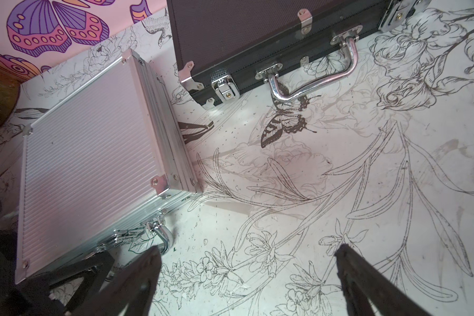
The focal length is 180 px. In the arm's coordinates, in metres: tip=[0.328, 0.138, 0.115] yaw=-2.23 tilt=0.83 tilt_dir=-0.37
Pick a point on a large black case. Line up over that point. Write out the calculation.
Large black case: pixel (241, 43)
Where the gripper would land: (277, 238)
Gap right in the picture ≈ -0.023 m
Gap up in the picture ≈ 0.192 m
Picture right, in the arm's axes = (cos(yaw), sin(yaw)) = (cos(-2.23), sin(-2.23)) = (-0.612, -0.790)
Picture up, in the arm's axes = (-sin(yaw), cos(yaw)) = (0.790, -0.612)
Move = gap right × picture right + gap up × picture up = -0.023 × (-0.612, -0.790) + 0.192 × (0.790, -0.612) = (0.166, -0.099) m
Target = tip + move = (0.328, 0.138) + (0.166, -0.099) = (0.494, 0.039) m
Distance to move = √(0.166² + (-0.099)²) = 0.193 m
Lined up before the move (within 0.02 m)? 0.193 ≥ 0.02, so no
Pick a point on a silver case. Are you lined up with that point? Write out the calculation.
Silver case: pixel (106, 142)
Where the gripper would land: (277, 238)
Gap right in the picture ≈ -0.198 m
Gap up in the picture ≈ 0.100 m
Picture right, in the arm's axes = (cos(yaw), sin(yaw)) = (cos(-2.23), sin(-2.23)) = (-0.612, -0.790)
Picture up, in the arm's axes = (-sin(yaw), cos(yaw)) = (0.790, -0.612)
Move = gap right × picture right + gap up × picture up = -0.198 × (-0.612, -0.790) + 0.100 × (0.790, -0.612) = (0.200, 0.095) m
Target = tip + move = (0.328, 0.138) + (0.200, 0.095) = (0.528, 0.233) m
Distance to move = √(0.200² + 0.095²) = 0.221 m
Lined up (within 0.02 m)? 0.221 ≥ 0.02, so no
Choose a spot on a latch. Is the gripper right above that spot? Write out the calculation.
Latch: pixel (223, 84)
Where the gripper would land: (277, 238)
Gap right in the picture ≈ -0.052 m
Gap up in the picture ≈ 0.162 m
Picture right, in the arm's axes = (cos(yaw), sin(yaw)) = (cos(-2.23), sin(-2.23)) = (-0.612, -0.790)
Picture up, in the arm's axes = (-sin(yaw), cos(yaw)) = (0.790, -0.612)
Move = gap right × picture right + gap up × picture up = -0.052 × (-0.612, -0.790) + 0.162 × (0.790, -0.612) = (0.160, -0.058) m
Target = tip + move = (0.328, 0.138) + (0.160, -0.058) = (0.488, 0.080) m
Distance to move = √(0.160² + (-0.058)²) = 0.170 m
Lined up (within 0.02 m)? 0.170 ≥ 0.02, so no
